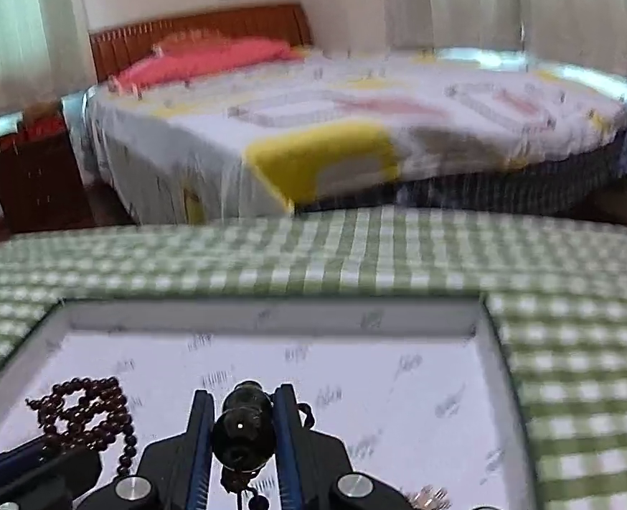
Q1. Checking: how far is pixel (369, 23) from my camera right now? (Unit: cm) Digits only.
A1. 224

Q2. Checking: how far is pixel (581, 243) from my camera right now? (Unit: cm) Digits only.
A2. 45

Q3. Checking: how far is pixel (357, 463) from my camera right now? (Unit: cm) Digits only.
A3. 22

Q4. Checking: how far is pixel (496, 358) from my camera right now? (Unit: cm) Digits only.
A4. 25

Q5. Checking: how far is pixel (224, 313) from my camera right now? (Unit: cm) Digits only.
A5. 32

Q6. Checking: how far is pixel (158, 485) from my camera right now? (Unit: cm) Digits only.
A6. 7

